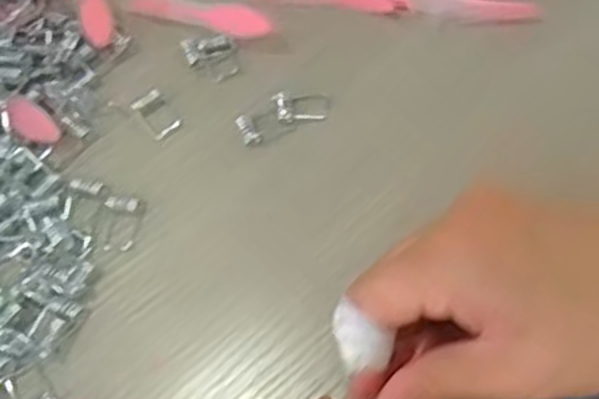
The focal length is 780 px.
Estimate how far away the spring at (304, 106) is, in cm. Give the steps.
Endpoints: (272, 104), (329, 108)
Physical size ≈ 2.5 cm
Apparent size = √((329 - 272)² + (108 - 104)²) = 57 px
Depth = focal length · physical size / apparent size = 780 · 2.5 / 57 = 34.2 cm
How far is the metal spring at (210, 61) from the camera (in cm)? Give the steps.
Endpoints: (181, 49), (237, 49)
Physical size ≈ 2.6 cm
Apparent size = 237 - 181 = 56 px
Depth = focal length · physical size / apparent size = 780 · 2.6 / 56 = 36.2 cm
